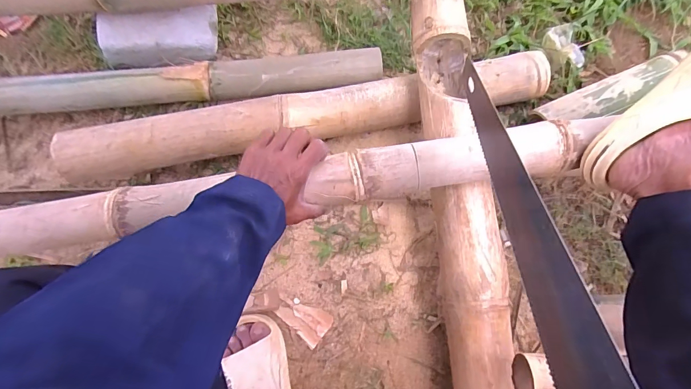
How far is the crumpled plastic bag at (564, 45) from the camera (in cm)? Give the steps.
Edges: (562, 24), (578, 68)
Real span ≈ 9.2 cm
Span in pixels = √((578 - 562)² + (68 - 24)²) = 47 px
Focal length ≈ 360 px
Depth = focal length · real span / span in pixels = 360 · 9.2 / 47 = 70.5 cm
